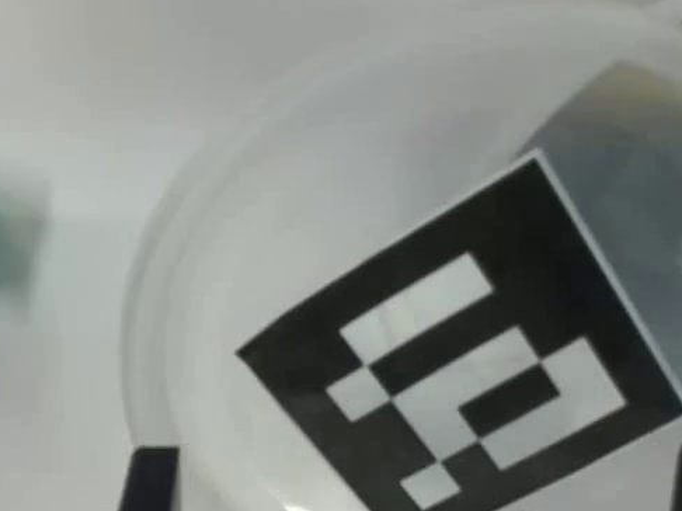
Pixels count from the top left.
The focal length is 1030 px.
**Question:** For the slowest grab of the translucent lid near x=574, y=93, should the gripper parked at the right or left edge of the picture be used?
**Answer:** left

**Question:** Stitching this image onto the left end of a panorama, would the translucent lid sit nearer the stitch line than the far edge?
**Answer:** yes

